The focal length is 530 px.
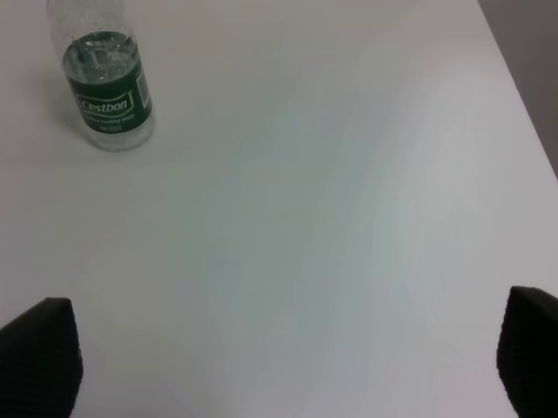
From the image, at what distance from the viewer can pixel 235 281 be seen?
0.377 metres

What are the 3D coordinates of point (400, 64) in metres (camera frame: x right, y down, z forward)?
(0.123, -0.149, 0.549)

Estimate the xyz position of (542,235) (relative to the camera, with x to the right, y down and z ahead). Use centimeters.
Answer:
(21.1, 2.1, 43.3)

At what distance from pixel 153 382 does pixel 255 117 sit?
25.0 cm

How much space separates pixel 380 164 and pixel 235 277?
0.557ft

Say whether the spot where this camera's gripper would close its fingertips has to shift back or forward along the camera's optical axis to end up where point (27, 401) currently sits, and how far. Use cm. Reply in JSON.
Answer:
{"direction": "back", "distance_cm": 2.3}

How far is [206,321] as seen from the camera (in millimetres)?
356

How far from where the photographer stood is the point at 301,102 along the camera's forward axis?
0.499 meters

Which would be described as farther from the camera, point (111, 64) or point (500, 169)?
point (500, 169)

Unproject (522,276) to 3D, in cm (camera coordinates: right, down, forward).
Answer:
(18.3, 5.1, 40.7)

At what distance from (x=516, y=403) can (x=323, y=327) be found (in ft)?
0.824

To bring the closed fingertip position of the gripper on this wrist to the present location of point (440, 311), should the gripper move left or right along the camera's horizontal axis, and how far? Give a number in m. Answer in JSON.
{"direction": "right", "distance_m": 0.112}

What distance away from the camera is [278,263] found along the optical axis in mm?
390

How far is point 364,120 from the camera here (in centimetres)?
49.3

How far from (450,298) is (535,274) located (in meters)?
0.076

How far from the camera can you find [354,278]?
390mm

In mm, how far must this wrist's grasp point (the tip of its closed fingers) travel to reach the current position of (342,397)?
236

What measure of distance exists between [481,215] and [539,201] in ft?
0.189

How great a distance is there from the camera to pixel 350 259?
39.9 cm

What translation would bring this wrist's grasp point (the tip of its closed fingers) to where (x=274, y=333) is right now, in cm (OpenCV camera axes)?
(-0.7, 5.3, 23.7)

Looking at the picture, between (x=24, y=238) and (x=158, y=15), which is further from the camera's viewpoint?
(x=158, y=15)

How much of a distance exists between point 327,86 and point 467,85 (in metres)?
0.145

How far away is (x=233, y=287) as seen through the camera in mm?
374

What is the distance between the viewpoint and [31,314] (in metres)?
0.106

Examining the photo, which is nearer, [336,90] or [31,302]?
[31,302]
